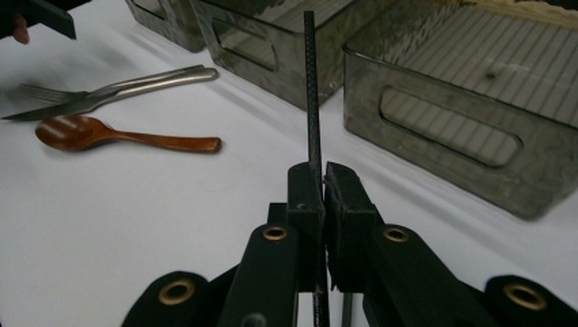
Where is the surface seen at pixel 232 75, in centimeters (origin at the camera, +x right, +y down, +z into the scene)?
(-6.0, -9.4, 31.7)

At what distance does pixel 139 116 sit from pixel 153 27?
0.165 metres

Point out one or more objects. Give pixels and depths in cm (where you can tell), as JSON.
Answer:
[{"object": "black chopstick", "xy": [311, 87]}, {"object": "wooden spoon", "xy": [87, 134], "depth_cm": 27.2}]

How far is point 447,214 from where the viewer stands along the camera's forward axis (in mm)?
193

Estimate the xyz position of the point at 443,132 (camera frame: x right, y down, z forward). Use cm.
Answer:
(12.3, -2.4, 23.4)

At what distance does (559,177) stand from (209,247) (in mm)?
208

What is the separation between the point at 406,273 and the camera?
5.6 cm

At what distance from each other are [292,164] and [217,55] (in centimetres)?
16.1

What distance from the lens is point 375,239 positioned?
0.067 meters

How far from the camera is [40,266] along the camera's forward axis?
21.1 centimetres

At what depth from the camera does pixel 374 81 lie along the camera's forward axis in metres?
0.194

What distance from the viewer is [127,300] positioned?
7.39 inches

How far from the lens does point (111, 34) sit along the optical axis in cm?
41.3

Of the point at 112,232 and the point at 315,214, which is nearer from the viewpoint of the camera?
the point at 315,214

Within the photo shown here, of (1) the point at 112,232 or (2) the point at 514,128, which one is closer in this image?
(2) the point at 514,128

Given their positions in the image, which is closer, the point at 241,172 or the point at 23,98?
the point at 241,172

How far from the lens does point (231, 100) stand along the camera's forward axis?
0.962 ft

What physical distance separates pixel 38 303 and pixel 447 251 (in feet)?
0.870
